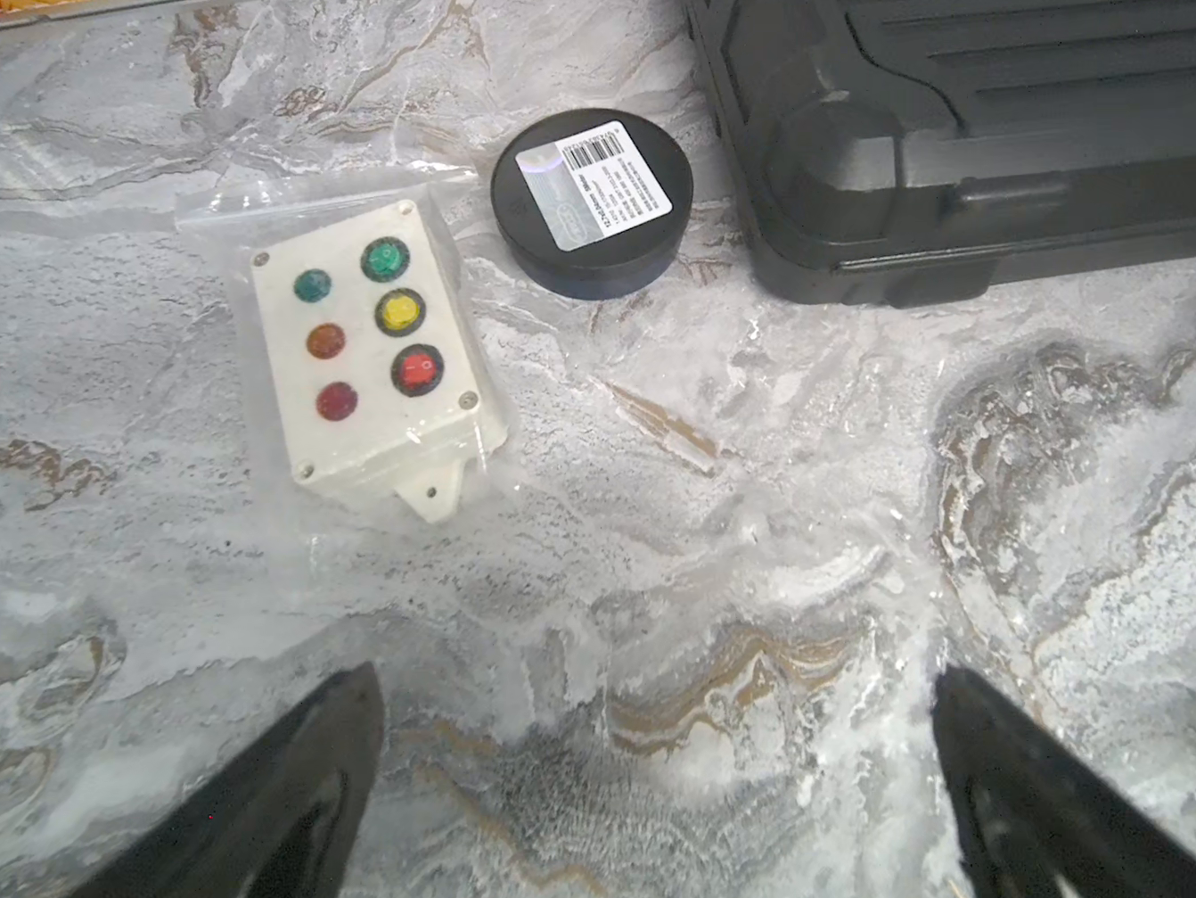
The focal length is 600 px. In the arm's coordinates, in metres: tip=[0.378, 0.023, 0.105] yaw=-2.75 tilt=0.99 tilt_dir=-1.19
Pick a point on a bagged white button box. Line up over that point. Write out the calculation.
Bagged white button box: pixel (369, 352)
Where the gripper would land: (649, 720)
Gap right in the image ≈ -0.090 m
Gap up in the image ≈ 0.094 m
Image right, in the arm's axes = (cos(yaw), sin(yaw)) = (cos(-2.75), sin(-2.75)) = (-0.924, -0.382)
Image up, in the arm's axes = (-sin(yaw), cos(yaw)) = (0.382, -0.924)
Move = gap right × image right + gap up × image up = -0.090 × (-0.924, -0.382) + 0.094 × (0.382, -0.924) = (0.119, -0.052) m
New position = tip + move = (0.378, 0.023) + (0.119, -0.052) = (0.497, -0.029) m
Length of the move = √(0.119² + (-0.052)²) = 0.130 m
Lined up already (within 0.02 m)? 0.130 ≥ 0.02, so no
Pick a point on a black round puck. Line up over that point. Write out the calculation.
Black round puck: pixel (591, 203)
Where the gripper would land: (649, 720)
Gap right in the image ≈ -0.025 m
Gap up in the image ≈ 0.169 m
Image right, in the arm's axes = (cos(yaw), sin(yaw)) = (cos(-2.75), sin(-2.75)) = (-0.924, -0.382)
Image up, in the arm's axes = (-sin(yaw), cos(yaw)) = (0.382, -0.924)
Move = gap right × image right + gap up × image up = -0.025 × (-0.924, -0.382) + 0.169 × (0.382, -0.924) = (0.088, -0.147) m
New position = tip + move = (0.378, 0.023) + (0.088, -0.147) = (0.466, -0.124) m
Length of the move = √(0.088² + (-0.147)²) = 0.171 m
Lined up already (within 0.02 m)? 0.171 ≥ 0.02, so no
